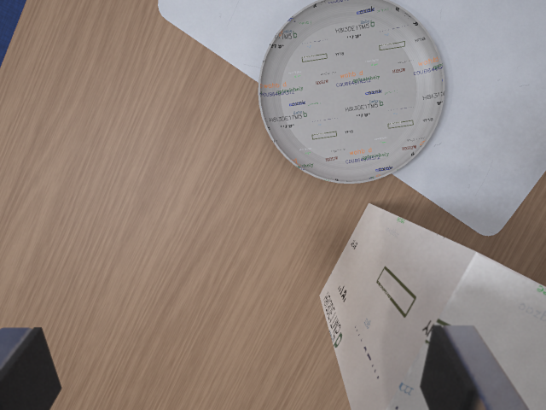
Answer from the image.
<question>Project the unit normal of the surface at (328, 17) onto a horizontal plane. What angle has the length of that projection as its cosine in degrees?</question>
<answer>66°.</answer>
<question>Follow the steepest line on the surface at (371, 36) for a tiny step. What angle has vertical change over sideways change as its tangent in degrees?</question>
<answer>0°.</answer>
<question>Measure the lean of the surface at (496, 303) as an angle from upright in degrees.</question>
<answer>90°.</answer>
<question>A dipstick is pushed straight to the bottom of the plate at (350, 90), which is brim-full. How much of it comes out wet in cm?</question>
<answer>1.1 cm.</answer>
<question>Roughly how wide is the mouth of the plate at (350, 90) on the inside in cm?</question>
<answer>14.0 cm.</answer>
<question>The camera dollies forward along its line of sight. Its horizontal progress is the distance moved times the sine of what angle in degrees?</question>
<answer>6°.</answer>
